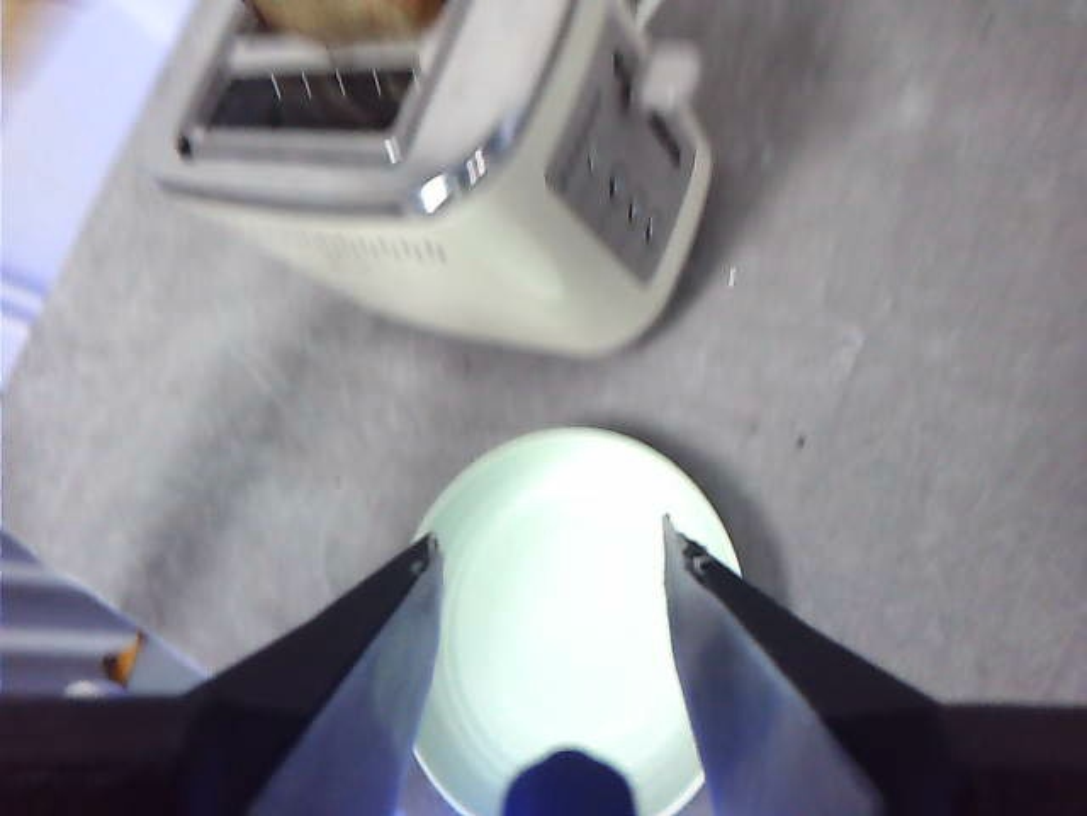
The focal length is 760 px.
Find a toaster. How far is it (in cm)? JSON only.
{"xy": [493, 177], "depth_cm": 28.9}
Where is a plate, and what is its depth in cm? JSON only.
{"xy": [556, 646], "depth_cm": 39.9}
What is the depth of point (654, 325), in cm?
43.4
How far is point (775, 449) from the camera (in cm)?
37.9
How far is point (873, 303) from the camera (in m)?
0.377
